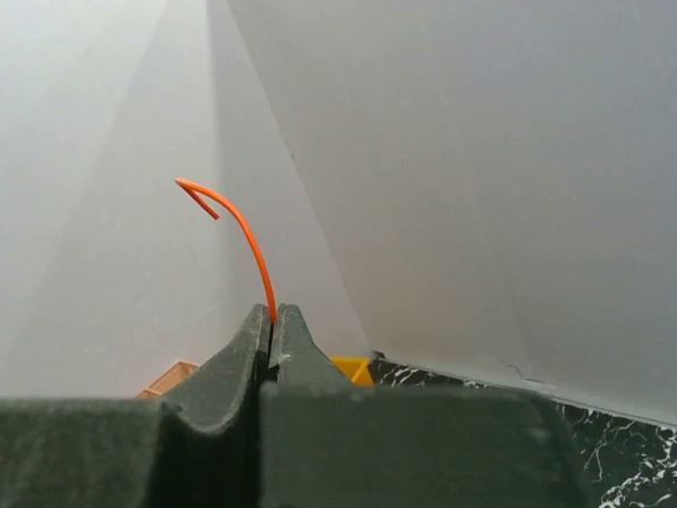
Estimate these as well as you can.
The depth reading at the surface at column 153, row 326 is 86.1 cm.
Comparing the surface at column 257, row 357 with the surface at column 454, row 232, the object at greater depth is the surface at column 454, row 232.
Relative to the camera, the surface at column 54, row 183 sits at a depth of 74.2 cm.
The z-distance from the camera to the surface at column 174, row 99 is 86.9 cm.
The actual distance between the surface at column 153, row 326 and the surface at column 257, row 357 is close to 83.2 cm.
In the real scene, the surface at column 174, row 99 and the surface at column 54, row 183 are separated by 25.7 cm, point to point.
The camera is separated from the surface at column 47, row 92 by 73.0 cm.
